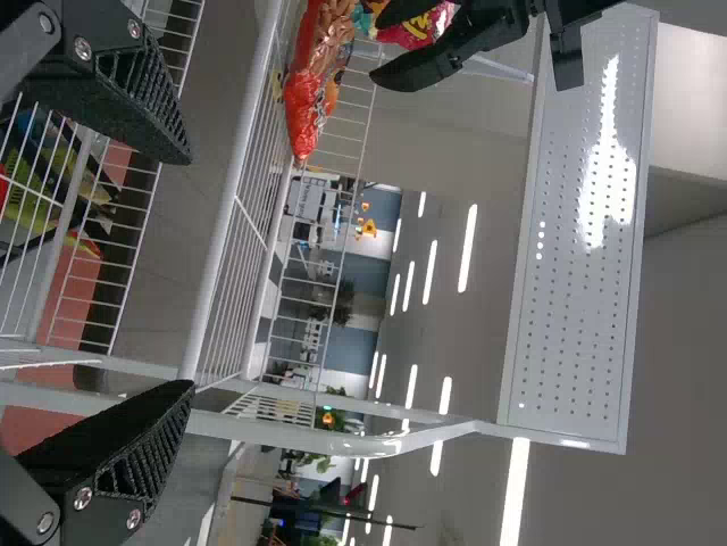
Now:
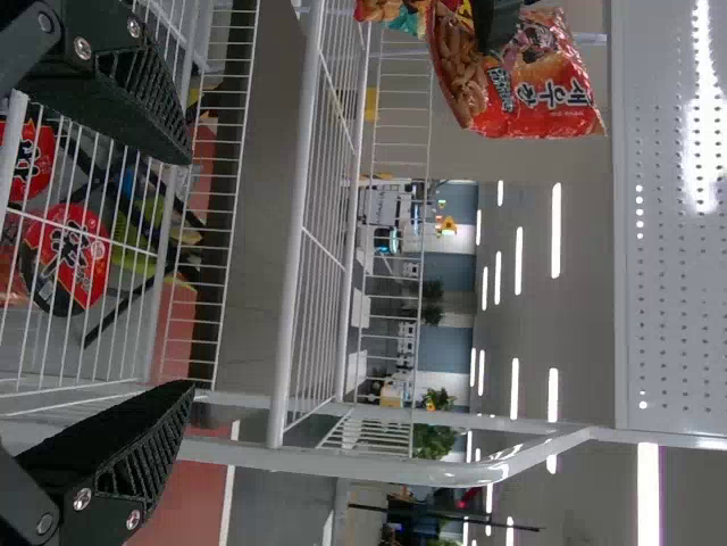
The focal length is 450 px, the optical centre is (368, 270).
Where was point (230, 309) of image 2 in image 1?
[139, 274]
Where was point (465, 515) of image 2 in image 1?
[347, 512]
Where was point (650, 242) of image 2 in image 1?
[546, 263]
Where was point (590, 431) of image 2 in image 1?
[474, 424]
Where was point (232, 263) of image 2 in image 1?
[148, 226]
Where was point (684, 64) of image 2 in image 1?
[591, 113]
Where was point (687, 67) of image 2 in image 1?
[594, 116]
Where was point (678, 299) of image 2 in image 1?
[562, 315]
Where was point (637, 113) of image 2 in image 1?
[551, 147]
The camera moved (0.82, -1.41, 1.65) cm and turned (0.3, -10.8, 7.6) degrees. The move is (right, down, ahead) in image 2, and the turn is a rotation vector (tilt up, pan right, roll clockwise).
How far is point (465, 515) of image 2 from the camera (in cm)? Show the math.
In image 1: (347, 512)
Lens distortion: small
With the camera's turn undone = (347, 512) rotated by (-0.3, 10.8, -7.6) degrees = (465, 514)
Shift in y = 514 - 515 = -1 px, too small to triangulate
Depth ≈ 570.4 cm
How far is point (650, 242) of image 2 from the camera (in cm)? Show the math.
In image 1: (546, 263)
Lens distortion: small
With the camera's turn undone = (546, 263) rotated by (-0.3, 10.8, -7.6) degrees = (650, 233)
Shift in y = 233 - 242 = -9 px, too small to triangulate
Depth ≈ 56.7 cm
